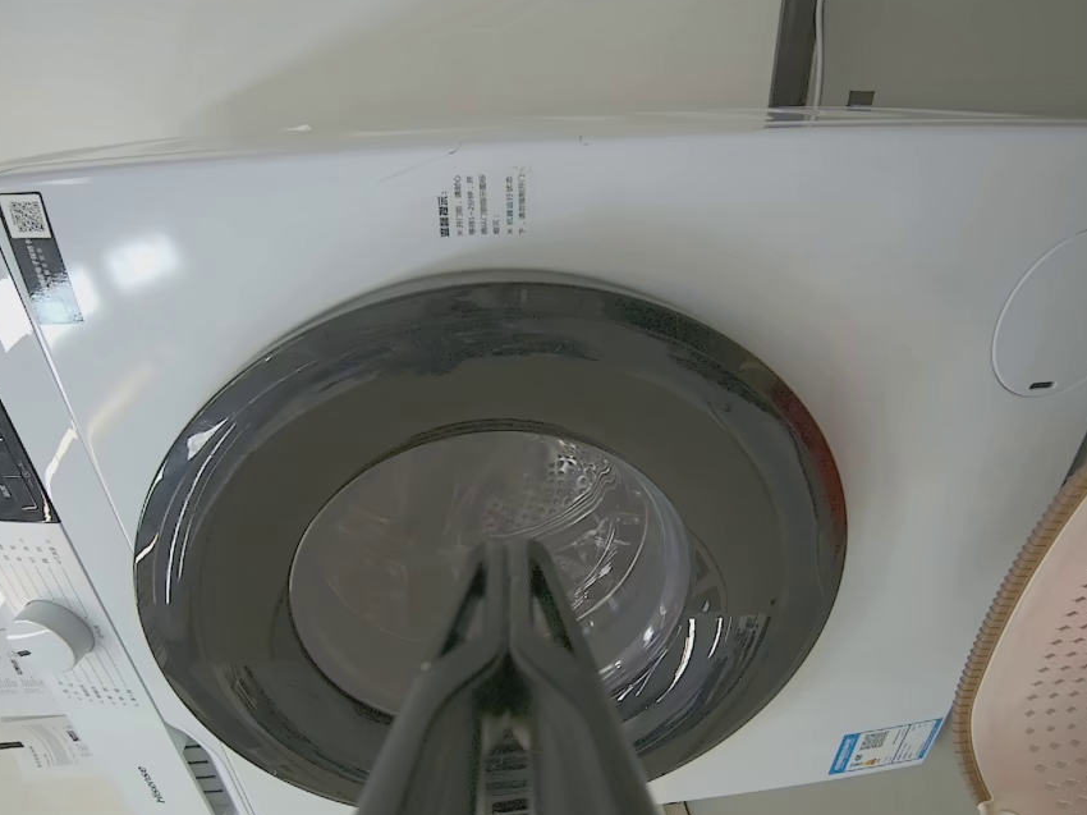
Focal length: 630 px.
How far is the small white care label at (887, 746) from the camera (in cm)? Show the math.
Actual span ≈ 9.5 cm
Endpoints: (835, 756), (934, 738)
Span in the image = √((934 − 835)² + (756 − 738)²) = 101 px
Depth = focal length × actual span ÷ span in the image = 630 × 9.5 ÷ 101 = 59.3 cm
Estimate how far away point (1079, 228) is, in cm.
33.6
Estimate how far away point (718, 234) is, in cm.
33.0
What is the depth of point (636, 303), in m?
0.31
